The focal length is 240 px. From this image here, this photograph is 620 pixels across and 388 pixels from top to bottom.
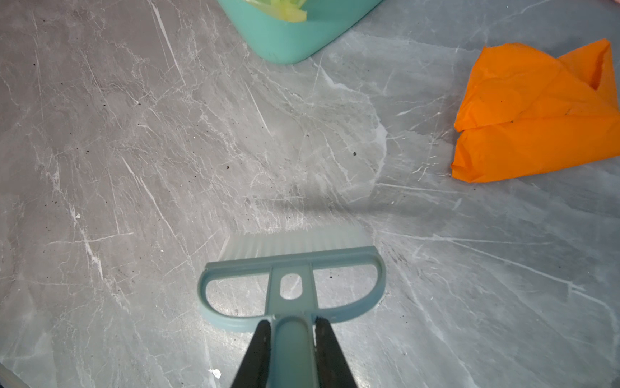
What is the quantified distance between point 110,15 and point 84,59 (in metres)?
0.068

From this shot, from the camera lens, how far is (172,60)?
0.937 ft

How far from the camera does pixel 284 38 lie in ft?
0.678

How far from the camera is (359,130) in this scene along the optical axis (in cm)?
23.0

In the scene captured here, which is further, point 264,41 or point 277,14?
point 264,41

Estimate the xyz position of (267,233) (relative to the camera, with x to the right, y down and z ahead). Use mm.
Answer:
(-43, 36, 235)

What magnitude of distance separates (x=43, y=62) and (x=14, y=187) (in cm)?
18.0

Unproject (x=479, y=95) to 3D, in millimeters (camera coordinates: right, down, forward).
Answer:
(126, -69, 192)

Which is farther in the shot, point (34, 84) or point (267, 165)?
point (34, 84)

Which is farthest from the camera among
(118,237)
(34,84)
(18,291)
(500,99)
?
(34,84)

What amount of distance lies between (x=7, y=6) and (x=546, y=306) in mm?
804

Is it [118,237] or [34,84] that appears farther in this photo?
[34,84]

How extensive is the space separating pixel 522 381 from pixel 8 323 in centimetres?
55.2

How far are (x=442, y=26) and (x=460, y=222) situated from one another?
0.544ft

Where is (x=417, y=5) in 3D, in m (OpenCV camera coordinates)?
(0.100, -0.166, 0.235)

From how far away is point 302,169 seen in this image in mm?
236

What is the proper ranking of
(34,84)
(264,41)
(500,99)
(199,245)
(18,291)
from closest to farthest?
(500,99) → (264,41) → (199,245) → (18,291) → (34,84)

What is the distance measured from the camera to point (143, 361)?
24.3 cm

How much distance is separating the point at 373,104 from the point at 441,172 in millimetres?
82

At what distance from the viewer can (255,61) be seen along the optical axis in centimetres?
26.2

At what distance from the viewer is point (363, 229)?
0.712 ft

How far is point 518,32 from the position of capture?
0.217m

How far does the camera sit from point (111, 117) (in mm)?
294
